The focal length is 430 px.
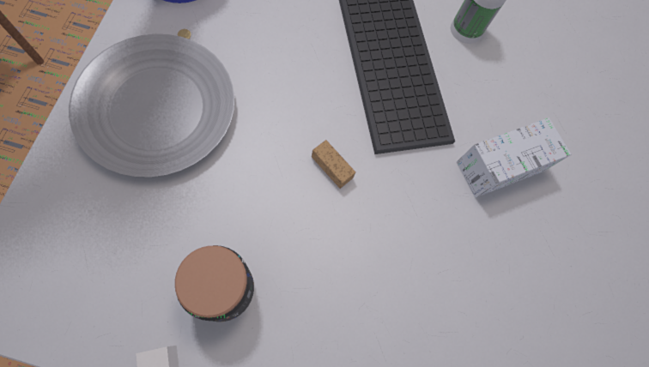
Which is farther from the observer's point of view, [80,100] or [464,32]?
[464,32]

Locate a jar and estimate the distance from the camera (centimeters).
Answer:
[214, 284], 49.1 centimeters

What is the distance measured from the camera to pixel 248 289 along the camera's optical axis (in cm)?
51.1

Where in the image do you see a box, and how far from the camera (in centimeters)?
(512, 157), 62.2 centimeters

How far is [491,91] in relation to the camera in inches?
29.03

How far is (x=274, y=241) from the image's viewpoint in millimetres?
620

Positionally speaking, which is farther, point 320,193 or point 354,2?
point 354,2

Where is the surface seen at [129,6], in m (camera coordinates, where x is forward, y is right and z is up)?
(0.725, -0.333, 0.302)

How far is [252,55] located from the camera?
2.351 feet

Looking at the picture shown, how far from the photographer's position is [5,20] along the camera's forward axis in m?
1.296

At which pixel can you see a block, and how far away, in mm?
[157, 366], 508 mm

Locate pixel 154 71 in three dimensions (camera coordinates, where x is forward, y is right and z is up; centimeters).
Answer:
(68.5, -27.3, 18.0)

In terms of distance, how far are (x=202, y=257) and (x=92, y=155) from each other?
0.255 metres

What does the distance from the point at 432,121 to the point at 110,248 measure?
516 millimetres

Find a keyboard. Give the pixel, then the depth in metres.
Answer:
(395, 72), 0.712 metres

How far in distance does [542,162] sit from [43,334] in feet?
2.358

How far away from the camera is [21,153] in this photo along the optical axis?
1.395 metres

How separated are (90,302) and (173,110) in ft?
0.990

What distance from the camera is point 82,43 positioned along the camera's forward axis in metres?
1.547

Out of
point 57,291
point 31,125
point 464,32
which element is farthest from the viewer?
point 31,125

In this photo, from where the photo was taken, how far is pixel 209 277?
0.493 metres
